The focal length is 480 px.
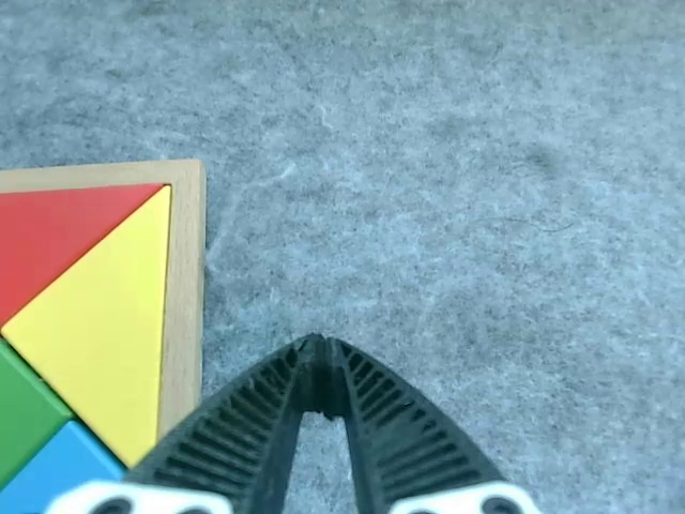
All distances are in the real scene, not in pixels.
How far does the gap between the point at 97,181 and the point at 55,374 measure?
6.5 centimetres

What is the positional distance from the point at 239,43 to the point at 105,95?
0.057 m

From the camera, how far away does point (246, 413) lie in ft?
0.310

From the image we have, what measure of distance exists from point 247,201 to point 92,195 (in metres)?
0.051

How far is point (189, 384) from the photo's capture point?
5.61 inches

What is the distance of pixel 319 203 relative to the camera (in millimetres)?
173

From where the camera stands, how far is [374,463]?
0.084 meters

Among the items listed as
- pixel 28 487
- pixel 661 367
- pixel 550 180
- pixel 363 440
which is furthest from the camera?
pixel 550 180

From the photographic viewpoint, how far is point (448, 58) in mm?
202

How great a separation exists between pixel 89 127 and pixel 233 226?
71 millimetres

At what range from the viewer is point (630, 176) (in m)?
0.183

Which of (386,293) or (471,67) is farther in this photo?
(471,67)

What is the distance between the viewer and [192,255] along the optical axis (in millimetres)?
157

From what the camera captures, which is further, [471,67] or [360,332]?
[471,67]

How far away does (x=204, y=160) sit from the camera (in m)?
0.180

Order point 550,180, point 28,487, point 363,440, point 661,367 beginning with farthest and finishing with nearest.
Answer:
point 550,180, point 661,367, point 28,487, point 363,440

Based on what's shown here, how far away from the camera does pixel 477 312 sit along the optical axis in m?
0.160

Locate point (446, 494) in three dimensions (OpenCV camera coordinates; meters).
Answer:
(0.015, 0.037, 0.076)

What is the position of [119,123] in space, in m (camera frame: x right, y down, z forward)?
(-0.090, -0.051, 0.185)

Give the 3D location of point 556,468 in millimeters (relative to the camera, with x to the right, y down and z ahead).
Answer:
(60, 63, 144)

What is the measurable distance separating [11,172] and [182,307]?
0.080m

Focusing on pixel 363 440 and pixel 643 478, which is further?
pixel 643 478

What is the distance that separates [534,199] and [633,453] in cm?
8.8
